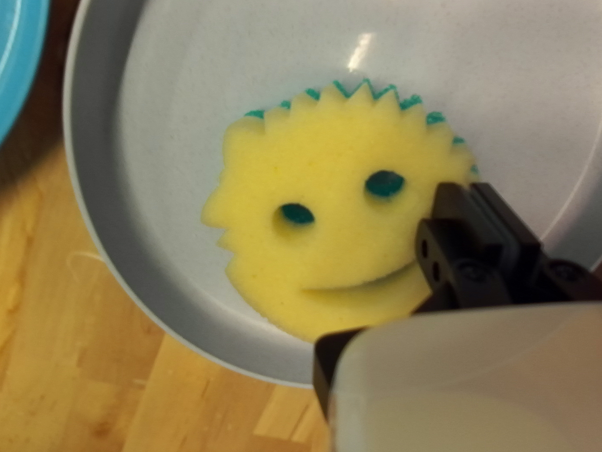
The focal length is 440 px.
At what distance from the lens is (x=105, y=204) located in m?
0.18

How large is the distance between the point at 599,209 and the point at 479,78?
9.1 cm

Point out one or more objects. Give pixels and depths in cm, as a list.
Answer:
- sponge (337, 175): 15.3 cm
- gray plate (170, 125): 18.3 cm

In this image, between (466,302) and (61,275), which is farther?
(61,275)

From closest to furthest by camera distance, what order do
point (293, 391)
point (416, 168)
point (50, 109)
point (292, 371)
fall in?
1. point (416, 168)
2. point (50, 109)
3. point (292, 371)
4. point (293, 391)

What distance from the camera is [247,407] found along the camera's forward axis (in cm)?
26.2

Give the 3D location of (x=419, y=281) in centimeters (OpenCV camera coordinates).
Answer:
(4.4, 2.1, 16.9)

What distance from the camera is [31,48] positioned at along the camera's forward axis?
145 millimetres

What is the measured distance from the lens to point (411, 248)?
0.536ft

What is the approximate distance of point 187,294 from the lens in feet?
0.71

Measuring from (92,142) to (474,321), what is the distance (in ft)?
0.50

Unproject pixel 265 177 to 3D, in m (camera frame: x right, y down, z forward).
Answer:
(-0.012, -0.017, 0.153)

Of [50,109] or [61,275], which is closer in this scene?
[50,109]

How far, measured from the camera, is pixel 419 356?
0.238 feet

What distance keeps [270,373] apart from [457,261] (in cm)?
13.5

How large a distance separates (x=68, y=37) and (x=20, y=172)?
0.06 m

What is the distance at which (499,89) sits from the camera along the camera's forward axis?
0.20 metres

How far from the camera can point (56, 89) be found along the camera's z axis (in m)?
0.17
